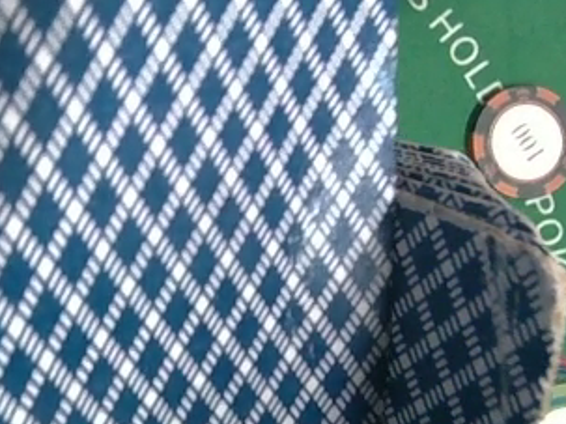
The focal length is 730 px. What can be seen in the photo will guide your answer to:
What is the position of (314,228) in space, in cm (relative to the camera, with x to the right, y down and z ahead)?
(0.2, 0.1, 5.3)

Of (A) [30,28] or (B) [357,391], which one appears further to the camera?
(B) [357,391]

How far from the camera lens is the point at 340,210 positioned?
0.055 meters

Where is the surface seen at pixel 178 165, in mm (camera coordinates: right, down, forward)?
(-6, -3, 44)

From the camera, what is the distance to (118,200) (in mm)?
42

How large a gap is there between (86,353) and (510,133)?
242 mm

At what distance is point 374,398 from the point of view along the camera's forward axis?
0.202ft

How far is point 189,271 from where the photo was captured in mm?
47

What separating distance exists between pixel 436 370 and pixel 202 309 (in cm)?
2.0

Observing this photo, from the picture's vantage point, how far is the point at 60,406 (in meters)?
0.043

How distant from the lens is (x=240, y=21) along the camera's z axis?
4.4cm

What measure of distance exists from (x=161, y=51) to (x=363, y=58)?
1.7 centimetres

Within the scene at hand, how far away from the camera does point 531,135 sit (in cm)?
26.6

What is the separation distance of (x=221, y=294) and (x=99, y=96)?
0.016m

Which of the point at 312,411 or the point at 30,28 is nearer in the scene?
the point at 30,28

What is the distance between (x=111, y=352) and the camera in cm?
4.5

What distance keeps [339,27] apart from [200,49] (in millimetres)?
12

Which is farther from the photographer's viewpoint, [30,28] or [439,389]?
[439,389]

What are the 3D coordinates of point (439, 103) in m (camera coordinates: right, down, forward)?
(0.054, -0.038, 0.261)

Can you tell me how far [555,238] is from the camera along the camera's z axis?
0.276 metres
